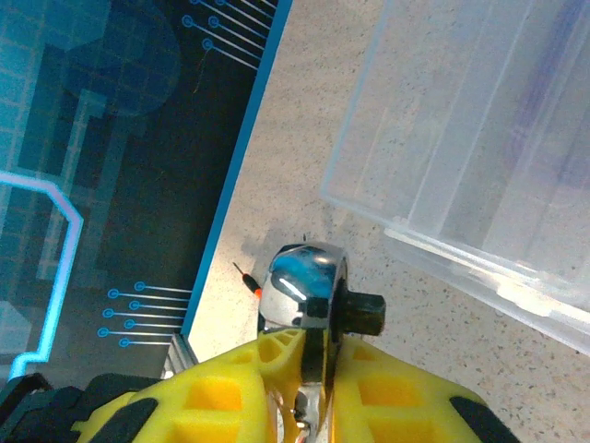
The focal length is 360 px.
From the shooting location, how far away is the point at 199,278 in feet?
2.23

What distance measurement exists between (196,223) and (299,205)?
0.992ft

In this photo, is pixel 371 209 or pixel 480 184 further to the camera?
pixel 371 209

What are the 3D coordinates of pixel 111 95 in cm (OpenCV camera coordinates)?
(-28.3, -19.8, 54.6)

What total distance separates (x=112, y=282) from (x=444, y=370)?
0.56 m

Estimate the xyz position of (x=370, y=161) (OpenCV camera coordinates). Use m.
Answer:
(0.071, -0.062, 0.349)

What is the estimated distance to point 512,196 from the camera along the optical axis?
23.2 cm

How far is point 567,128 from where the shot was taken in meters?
0.21

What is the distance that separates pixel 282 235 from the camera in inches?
17.63

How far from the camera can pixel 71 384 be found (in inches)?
24.64

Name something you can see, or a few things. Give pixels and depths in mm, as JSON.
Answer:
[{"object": "plastic case", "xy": [442, 138], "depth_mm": 285}]

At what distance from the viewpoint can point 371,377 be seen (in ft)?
0.23

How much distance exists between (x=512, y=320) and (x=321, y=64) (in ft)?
1.21

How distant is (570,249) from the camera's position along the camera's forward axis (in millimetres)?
200

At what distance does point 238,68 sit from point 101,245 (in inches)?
14.98

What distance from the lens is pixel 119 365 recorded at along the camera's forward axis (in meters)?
0.66

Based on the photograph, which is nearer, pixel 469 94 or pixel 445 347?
pixel 445 347

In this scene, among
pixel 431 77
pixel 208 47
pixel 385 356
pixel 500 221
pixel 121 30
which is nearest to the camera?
pixel 385 356
